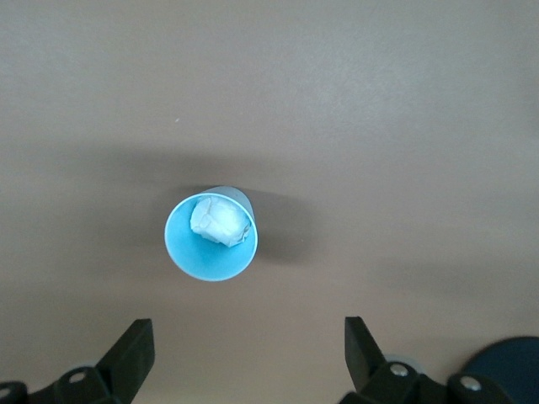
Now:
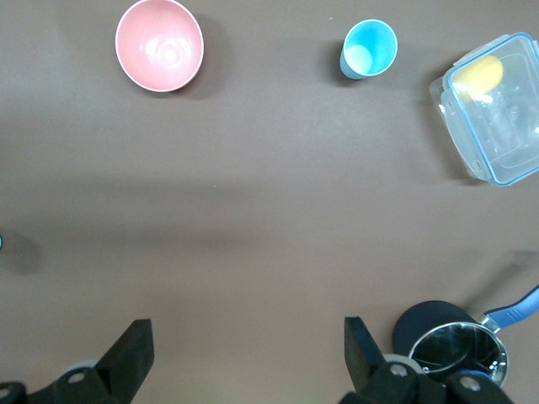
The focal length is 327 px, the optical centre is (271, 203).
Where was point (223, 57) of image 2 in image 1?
out of view
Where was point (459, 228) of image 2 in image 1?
[485, 211]
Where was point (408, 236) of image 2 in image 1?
[404, 218]
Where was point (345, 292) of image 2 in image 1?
[298, 305]
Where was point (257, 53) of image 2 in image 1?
out of view
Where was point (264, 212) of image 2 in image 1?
[167, 163]
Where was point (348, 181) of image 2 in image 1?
[313, 117]
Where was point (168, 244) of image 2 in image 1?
[0, 210]
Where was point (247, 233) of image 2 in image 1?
[138, 199]
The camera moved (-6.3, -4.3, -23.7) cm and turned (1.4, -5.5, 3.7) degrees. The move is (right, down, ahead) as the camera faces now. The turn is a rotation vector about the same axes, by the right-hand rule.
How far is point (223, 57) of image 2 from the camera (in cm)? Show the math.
Match in image 1: out of view, so can't triangulate
Depth ≈ 52.9 cm
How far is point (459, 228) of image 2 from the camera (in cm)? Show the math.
Match in image 1: (485, 211)
Lens distortion: small
Corrected for the turn = (485, 211) rotated by (-1.4, 5.5, -3.7) degrees = (533, 204)
Shift in x = 533 - 459 = 74 px
Pixels from centre = 533 - 271 = 262 px
Depth = (focal length * move right - pixels from centre * move ahead) / shift = (327 * (-6.3) - 262 * (-23.7)) / 74 = (-2060.1 - (-6209.4)) / 74 = 4149.3 / 74 = 56.1 cm
